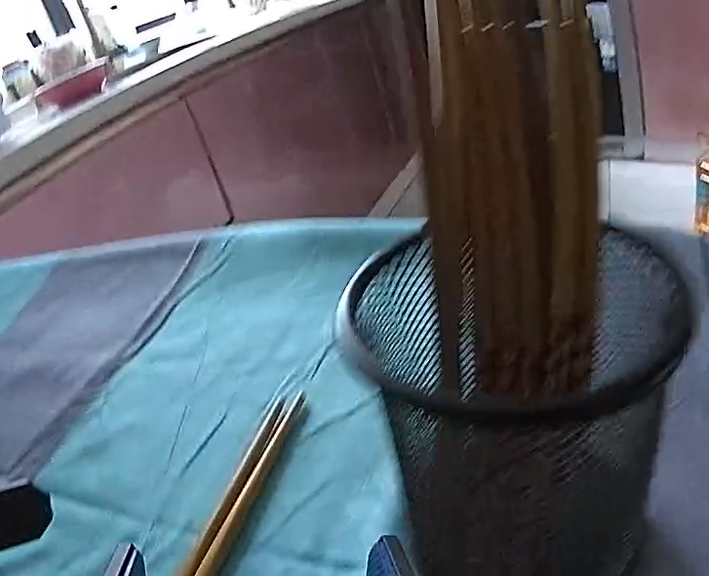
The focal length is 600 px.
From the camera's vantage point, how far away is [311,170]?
164.8 cm

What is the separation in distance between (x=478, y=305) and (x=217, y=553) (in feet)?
0.421

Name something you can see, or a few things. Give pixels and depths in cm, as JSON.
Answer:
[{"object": "pale countertop", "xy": [246, 41], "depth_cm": 135.7}]

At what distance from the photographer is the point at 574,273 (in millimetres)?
155

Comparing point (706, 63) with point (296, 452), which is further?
point (706, 63)

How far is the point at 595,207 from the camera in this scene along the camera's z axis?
155mm

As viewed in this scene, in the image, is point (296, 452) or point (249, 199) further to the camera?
point (249, 199)

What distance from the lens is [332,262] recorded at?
14.45 inches

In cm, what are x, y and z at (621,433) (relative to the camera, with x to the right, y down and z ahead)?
(5.7, 2.8, 11.5)

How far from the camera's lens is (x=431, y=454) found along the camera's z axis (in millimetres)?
131

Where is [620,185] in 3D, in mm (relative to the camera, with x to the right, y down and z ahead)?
(976, -405, 2028)

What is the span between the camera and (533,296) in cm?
16.4

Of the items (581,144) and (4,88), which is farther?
(4,88)

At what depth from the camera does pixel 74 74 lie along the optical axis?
1114mm

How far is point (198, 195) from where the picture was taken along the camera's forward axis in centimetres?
118.8

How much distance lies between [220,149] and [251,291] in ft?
3.192

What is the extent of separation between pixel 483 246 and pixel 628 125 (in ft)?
7.631

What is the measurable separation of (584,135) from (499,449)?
9.3cm
